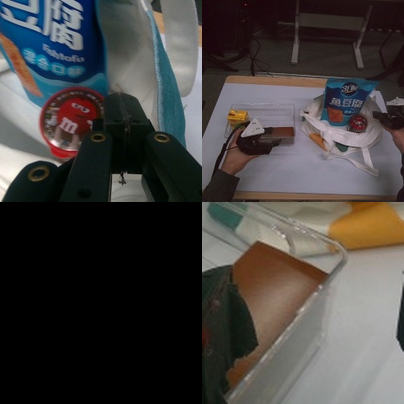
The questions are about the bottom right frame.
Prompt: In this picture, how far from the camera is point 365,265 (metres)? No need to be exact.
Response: It's roughly 0.27 metres from the lens.

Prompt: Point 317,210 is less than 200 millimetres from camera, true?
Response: no

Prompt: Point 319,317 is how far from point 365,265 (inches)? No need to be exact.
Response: Best guess: 3 inches.

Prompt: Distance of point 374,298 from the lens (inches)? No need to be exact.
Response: The camera is 10 inches from point 374,298.

